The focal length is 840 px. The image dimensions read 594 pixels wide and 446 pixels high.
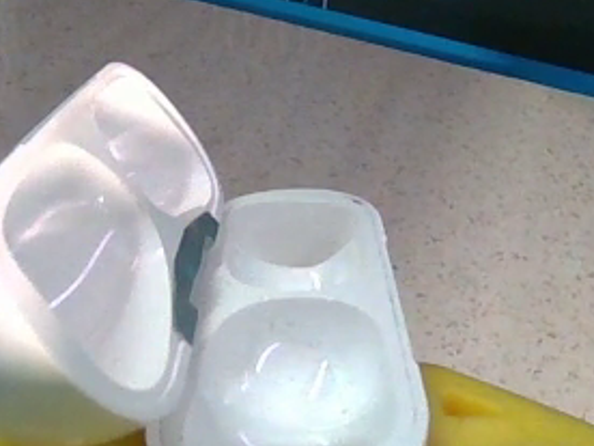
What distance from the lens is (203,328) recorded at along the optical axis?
0.071m

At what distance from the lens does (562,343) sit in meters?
0.418

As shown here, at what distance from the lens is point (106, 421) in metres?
0.057

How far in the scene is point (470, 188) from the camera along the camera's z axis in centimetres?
52.1

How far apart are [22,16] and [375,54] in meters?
0.285

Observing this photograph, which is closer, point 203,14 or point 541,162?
point 541,162

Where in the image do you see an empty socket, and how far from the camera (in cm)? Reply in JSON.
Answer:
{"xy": [289, 246], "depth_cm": 8.7}

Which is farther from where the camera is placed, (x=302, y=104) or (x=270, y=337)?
(x=302, y=104)

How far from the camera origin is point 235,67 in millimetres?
619

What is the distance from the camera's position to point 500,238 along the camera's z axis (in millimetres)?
483

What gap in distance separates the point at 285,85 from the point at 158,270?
54.2cm

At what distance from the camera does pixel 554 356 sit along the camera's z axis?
41.1 centimetres

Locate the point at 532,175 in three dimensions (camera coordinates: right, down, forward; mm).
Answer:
(151, -31, 542)

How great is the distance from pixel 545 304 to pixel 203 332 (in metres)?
0.395

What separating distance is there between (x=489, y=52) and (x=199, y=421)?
701 millimetres

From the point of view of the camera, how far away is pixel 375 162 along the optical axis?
0.533 m

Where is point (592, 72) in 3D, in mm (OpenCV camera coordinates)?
(251, -127, 701)

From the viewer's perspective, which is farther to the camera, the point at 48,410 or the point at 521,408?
the point at 521,408
